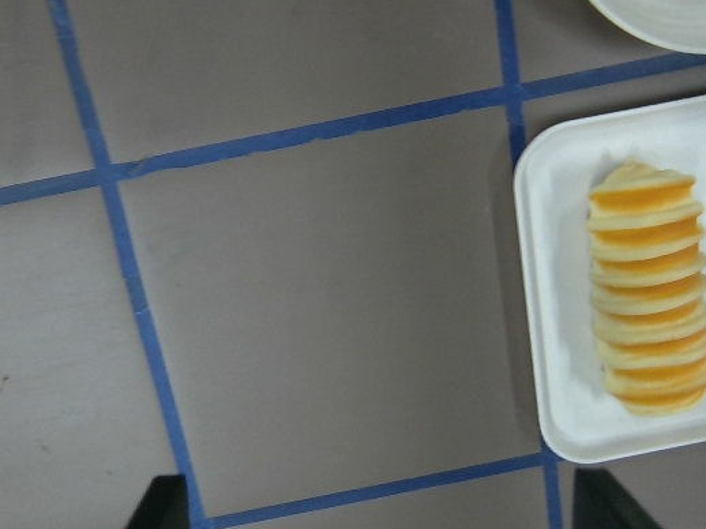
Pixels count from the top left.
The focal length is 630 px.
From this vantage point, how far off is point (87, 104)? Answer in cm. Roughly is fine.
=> 35 cm
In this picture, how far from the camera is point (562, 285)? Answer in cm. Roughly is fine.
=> 39 cm
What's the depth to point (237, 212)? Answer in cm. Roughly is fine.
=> 37 cm
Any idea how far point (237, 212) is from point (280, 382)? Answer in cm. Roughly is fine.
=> 11 cm
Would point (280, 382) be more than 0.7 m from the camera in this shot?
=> no
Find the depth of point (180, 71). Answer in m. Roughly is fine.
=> 0.35 m
